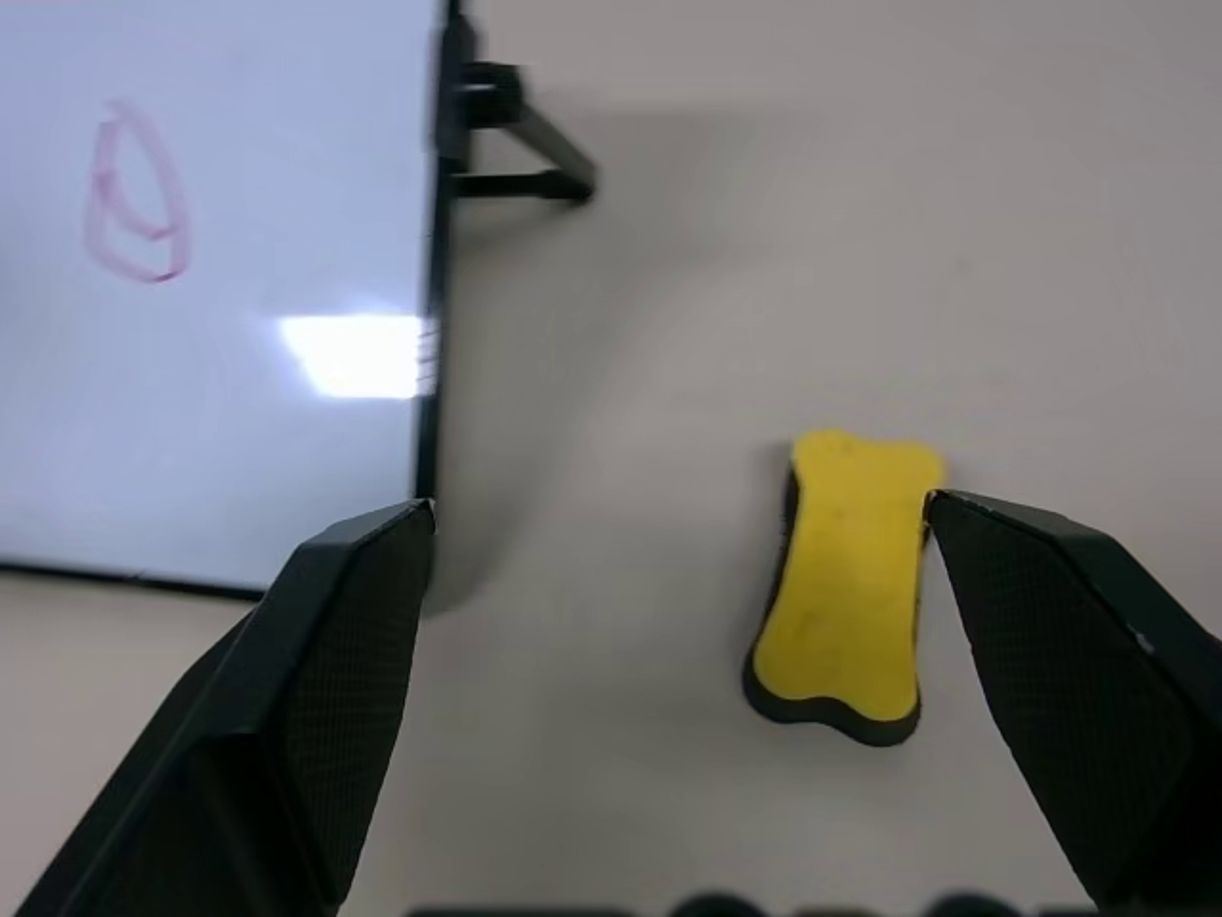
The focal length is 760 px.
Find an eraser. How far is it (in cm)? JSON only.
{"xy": [852, 581], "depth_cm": 17.9}
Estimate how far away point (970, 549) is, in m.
0.093
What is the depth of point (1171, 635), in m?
0.065
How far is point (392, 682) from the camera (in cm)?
8.5
